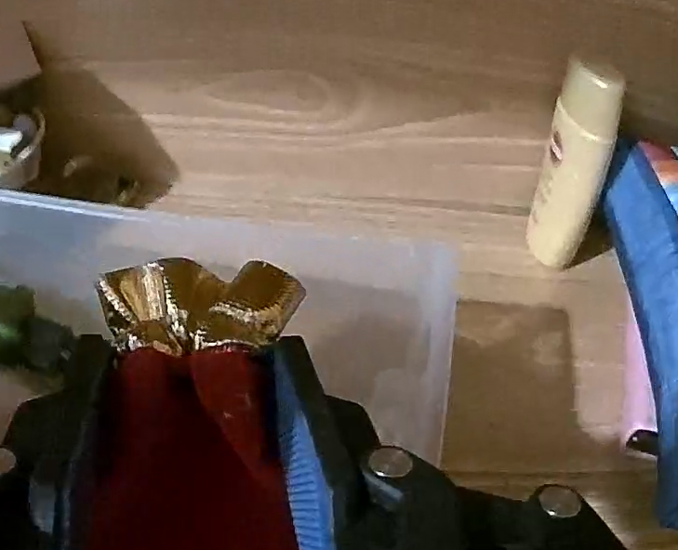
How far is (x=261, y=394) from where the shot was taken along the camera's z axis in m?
0.114

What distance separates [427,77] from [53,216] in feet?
0.599

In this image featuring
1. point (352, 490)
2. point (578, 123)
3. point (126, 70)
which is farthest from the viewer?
point (126, 70)

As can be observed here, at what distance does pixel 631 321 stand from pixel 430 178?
13.1 centimetres

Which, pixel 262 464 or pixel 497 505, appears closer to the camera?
pixel 497 505

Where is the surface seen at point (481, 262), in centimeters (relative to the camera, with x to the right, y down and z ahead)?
(7.2, -0.5, 28.5)

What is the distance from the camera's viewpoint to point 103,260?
197 mm

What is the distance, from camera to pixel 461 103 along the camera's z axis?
0.274 m

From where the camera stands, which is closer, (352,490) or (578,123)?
(352,490)

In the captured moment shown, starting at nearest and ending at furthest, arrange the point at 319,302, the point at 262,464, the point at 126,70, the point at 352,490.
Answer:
the point at 352,490 → the point at 262,464 → the point at 319,302 → the point at 126,70

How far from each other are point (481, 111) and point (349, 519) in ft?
0.785

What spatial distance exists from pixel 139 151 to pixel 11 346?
0.497 ft

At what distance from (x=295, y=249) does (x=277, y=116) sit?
13.1 centimetres

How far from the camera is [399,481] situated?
0.271 ft

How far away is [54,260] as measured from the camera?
0.204 m

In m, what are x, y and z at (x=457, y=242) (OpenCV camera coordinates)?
(0.062, -0.016, 0.297)

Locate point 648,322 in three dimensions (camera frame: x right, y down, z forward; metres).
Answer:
(0.121, 0.021, 0.199)

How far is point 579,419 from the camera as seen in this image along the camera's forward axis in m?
0.221

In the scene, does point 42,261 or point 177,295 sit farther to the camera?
point 42,261

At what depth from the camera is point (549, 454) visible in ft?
0.685

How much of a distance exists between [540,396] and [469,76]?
0.489 feet

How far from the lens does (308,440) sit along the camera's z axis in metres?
0.091

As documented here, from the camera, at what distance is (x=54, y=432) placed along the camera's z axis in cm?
8.2
